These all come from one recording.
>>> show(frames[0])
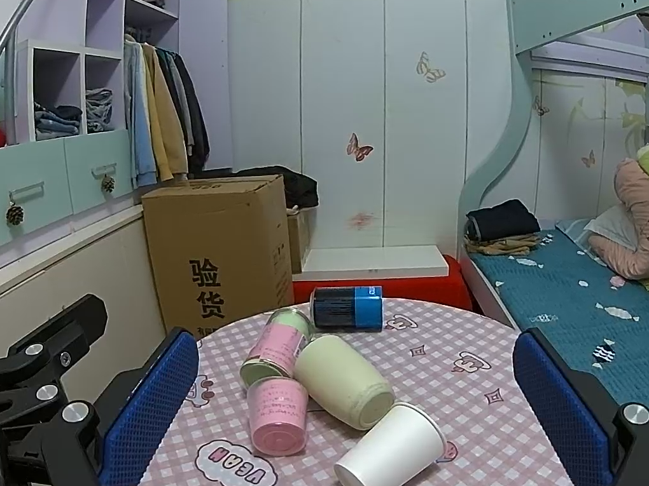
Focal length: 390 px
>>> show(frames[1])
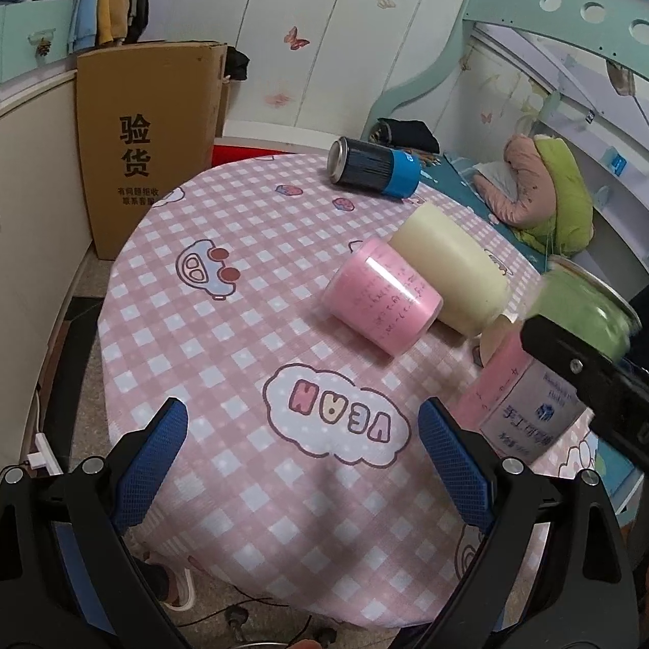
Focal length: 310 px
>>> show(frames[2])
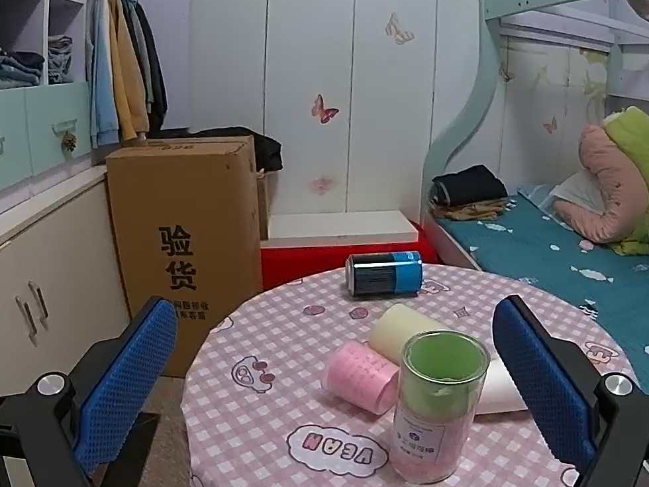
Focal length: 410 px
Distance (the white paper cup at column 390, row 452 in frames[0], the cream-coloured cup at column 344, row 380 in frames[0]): 10.7 centimeters
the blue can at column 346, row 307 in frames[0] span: 11.0 centimeters
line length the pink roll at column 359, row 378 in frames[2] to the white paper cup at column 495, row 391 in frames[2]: 13.5 centimeters
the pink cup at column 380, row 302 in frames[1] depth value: 19.0 centimeters
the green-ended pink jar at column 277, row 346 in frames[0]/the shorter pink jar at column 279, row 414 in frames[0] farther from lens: the green-ended pink jar
